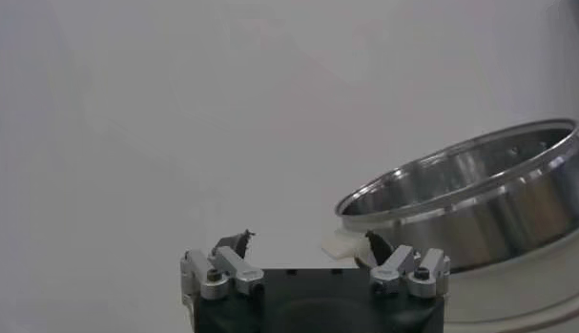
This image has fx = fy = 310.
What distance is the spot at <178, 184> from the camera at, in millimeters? The camera is 607mm from the spot at <178, 184>.
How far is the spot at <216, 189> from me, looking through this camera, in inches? Estimated at 24.5in.
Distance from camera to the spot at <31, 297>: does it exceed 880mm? no
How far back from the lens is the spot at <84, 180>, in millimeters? Its depth is about 572mm.
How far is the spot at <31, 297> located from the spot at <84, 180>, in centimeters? I get 22.2cm.
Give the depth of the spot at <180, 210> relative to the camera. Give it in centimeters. Maybe 60.9cm.
